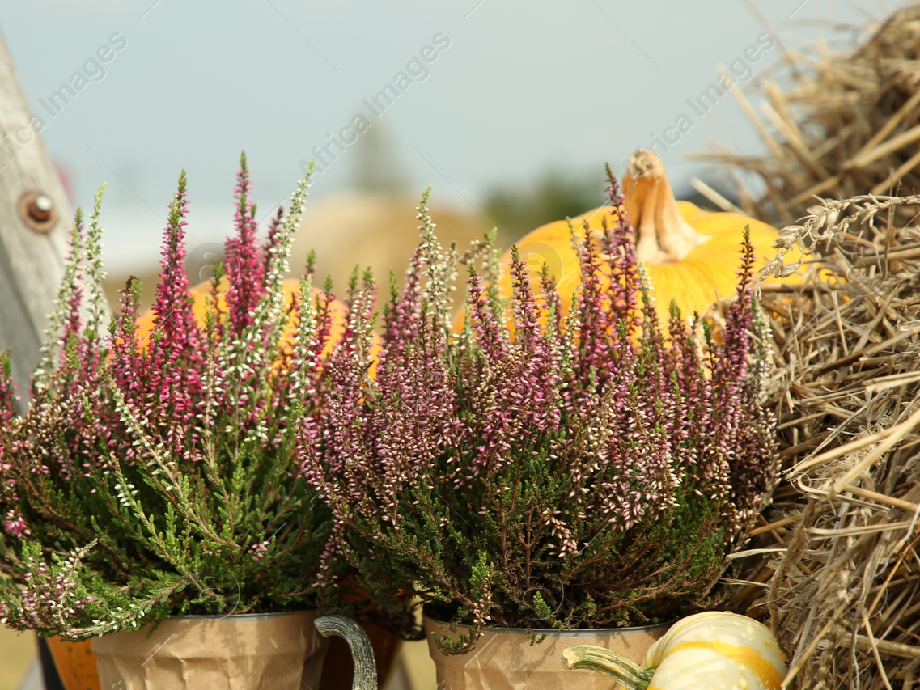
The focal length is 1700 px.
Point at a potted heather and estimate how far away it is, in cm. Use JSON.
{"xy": [538, 485], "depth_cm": 82.8}
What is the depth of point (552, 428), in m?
0.840
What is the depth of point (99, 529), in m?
0.889
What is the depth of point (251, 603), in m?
0.907
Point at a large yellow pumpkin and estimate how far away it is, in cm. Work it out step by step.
Position in the image: (661, 243)
Edge pixels: (519, 241), (773, 246)
Apparent span = √((773 − 519)² + (246 − 241)²) = 254 px
Real span ≈ 16.0 cm
Distance from the camera = focal length × real span / apparent span = 1700 × 16.0 / 254 = 107.1 cm
